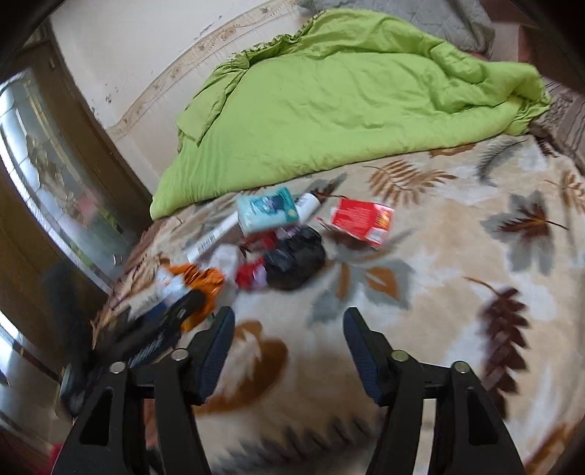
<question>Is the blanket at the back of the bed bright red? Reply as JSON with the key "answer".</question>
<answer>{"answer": "no"}</answer>
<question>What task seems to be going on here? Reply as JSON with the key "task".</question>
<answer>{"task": "picking up small items from a pile on a bed"}</answer>
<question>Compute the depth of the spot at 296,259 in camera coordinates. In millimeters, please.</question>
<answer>235 mm.</answer>
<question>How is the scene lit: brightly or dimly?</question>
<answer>Brightly lit</answer>
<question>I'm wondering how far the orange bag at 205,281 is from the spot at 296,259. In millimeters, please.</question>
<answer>97 mm.</answer>
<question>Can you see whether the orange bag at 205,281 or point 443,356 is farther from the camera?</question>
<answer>The orange bag at 205,281.</answer>
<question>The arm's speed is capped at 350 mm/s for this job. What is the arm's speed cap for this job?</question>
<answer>350 mm/s</answer>
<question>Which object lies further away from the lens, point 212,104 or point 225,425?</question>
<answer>Point 212,104.</answer>
